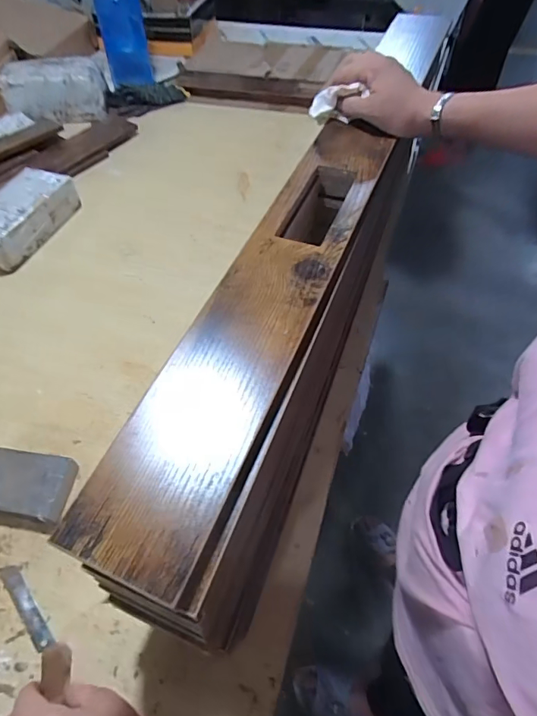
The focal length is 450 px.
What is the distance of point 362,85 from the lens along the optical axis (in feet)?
1.69

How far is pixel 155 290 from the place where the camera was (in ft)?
2.19

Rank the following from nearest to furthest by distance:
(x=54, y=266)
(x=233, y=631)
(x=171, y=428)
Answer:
1. (x=171, y=428)
2. (x=233, y=631)
3. (x=54, y=266)

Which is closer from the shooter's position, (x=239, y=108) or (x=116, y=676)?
(x=116, y=676)

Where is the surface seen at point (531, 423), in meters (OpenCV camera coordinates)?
(0.159, 0.040, 0.287)

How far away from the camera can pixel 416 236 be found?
1847 millimetres

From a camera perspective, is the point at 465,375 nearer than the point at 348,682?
No

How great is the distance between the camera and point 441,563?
1.302 feet

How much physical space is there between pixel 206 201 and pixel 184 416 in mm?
638

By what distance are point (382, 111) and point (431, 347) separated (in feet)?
4.93

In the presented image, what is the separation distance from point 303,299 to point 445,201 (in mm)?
1721

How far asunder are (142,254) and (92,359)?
209 mm

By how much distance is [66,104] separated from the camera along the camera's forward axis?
3.190ft

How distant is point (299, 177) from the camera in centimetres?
47.4

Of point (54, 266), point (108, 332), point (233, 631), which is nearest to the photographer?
point (233, 631)

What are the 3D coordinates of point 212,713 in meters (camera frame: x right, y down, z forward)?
(-0.049, 0.303, 0.373)

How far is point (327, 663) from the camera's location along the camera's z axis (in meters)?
1.10

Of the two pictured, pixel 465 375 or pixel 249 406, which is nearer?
pixel 249 406

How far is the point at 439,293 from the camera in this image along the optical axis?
1963 millimetres

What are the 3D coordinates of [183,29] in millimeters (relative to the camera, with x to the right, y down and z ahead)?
(-237, -892, 1212)

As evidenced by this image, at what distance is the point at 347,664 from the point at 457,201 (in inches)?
65.93

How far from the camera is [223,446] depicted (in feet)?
0.96

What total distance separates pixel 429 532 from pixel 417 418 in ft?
4.87
